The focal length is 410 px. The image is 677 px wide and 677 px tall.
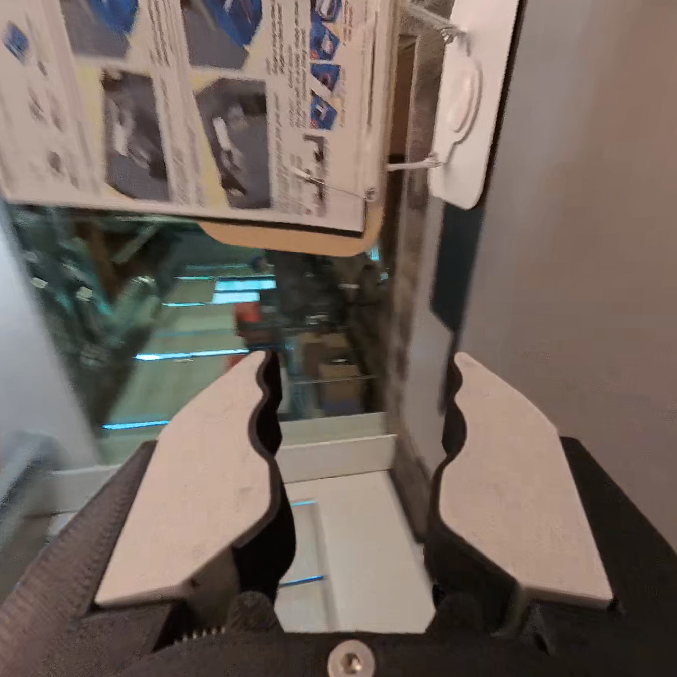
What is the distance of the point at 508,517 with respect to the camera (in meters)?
0.067

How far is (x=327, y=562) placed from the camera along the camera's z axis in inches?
112.58

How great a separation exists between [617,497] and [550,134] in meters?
0.398

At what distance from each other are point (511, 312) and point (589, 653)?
42.6 centimetres

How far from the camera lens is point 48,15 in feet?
1.498

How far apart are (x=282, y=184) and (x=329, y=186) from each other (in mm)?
56

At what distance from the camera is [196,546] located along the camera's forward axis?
66mm

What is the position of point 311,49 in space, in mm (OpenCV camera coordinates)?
(-22, -274, 435)

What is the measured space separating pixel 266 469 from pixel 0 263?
319.5cm

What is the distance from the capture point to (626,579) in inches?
2.19

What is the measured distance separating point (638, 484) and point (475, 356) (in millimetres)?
261

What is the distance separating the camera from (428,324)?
26.60 inches

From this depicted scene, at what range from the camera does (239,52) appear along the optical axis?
448mm

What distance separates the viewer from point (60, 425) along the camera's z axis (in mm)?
3088

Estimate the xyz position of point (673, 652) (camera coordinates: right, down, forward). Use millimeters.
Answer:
(45, 42, 47)

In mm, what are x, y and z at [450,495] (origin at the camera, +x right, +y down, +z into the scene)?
(22, 30, 73)

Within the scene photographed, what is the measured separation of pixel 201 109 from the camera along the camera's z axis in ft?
1.556
